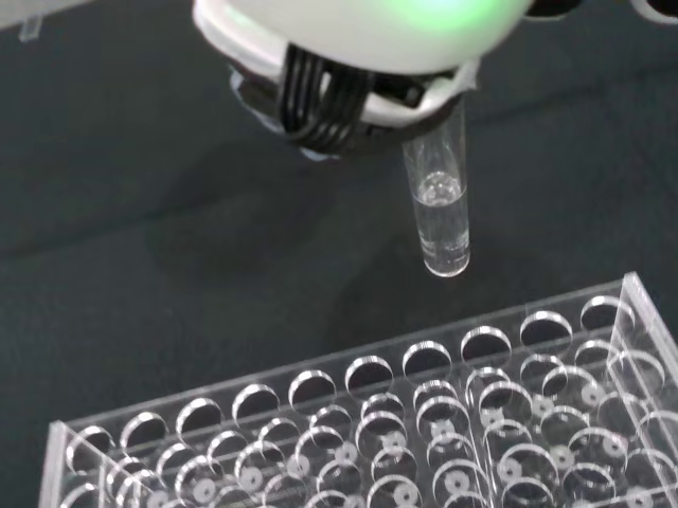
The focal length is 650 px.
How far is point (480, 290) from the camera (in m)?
0.355
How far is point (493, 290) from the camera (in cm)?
35.3
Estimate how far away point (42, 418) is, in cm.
36.4
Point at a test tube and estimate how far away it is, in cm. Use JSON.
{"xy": [434, 156], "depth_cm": 27.9}
